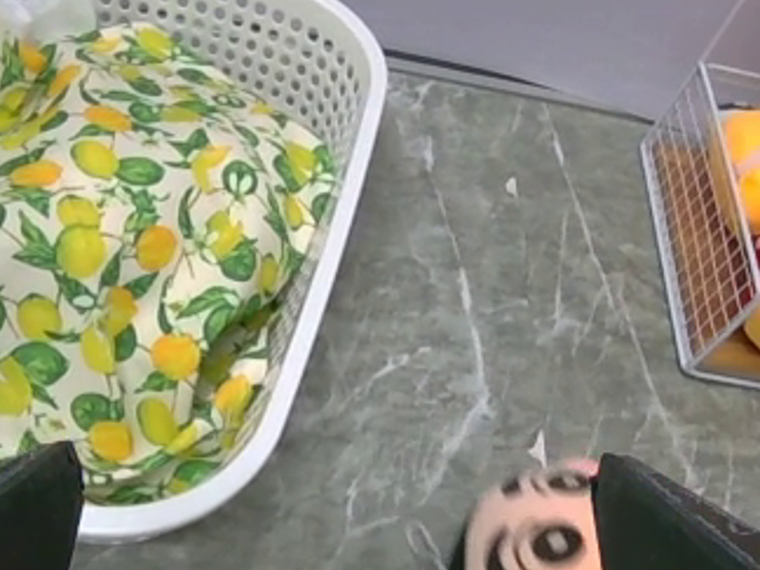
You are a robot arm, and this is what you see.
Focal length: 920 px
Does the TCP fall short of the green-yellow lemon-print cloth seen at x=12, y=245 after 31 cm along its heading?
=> no
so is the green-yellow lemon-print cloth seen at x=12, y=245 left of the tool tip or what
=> yes
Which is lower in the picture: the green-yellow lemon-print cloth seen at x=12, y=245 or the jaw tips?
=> the jaw tips
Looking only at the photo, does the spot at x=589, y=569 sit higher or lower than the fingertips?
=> lower
